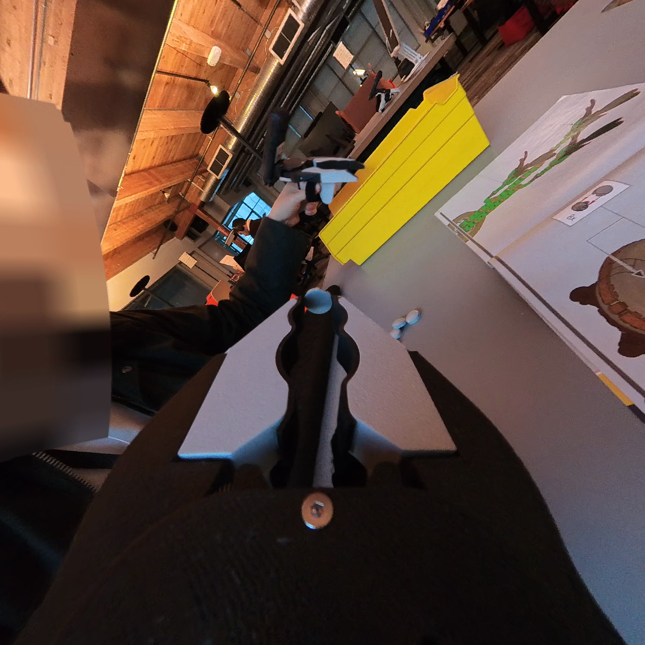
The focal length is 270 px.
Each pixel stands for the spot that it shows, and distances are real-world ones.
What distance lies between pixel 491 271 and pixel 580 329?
0.10 m

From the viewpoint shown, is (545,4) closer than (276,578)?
No

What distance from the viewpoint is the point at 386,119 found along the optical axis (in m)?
1.38

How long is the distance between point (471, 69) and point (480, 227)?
18.113 feet

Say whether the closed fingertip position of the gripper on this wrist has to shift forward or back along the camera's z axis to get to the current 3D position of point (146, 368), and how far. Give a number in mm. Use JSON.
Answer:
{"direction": "forward", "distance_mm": 239}

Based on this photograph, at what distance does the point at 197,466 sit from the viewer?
0.06m

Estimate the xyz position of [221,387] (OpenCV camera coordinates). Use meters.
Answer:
(-0.030, 0.019, 0.081)

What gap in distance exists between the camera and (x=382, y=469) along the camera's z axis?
0.195 ft

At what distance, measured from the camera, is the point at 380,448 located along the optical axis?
2.61 inches

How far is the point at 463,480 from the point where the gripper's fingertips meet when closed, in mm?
111

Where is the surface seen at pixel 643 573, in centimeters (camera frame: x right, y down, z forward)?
(11.1, 8.7, 9.4)

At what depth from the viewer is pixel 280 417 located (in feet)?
0.24

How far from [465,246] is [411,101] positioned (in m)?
1.56

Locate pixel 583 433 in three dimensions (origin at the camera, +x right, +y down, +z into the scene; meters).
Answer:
(0.123, 0.052, 0.127)

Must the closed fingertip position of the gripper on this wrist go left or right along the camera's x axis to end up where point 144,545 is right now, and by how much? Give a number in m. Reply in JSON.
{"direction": "left", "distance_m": 0.029}

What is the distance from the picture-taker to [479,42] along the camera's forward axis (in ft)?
13.98

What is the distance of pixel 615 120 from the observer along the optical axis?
22.7 centimetres

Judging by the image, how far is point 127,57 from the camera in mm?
2406

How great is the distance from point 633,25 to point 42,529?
2.509ft

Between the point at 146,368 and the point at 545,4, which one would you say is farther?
the point at 545,4

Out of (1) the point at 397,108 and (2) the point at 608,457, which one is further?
(1) the point at 397,108

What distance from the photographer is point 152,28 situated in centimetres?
228.3

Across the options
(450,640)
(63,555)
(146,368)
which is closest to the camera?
(450,640)

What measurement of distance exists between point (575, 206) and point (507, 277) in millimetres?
61

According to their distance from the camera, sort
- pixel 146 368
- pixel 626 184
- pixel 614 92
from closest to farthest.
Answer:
pixel 626 184
pixel 614 92
pixel 146 368

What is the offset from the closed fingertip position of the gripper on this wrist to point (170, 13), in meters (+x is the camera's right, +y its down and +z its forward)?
(-1.276, -2.588, 2.126)

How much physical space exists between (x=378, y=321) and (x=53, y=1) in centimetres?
356.9
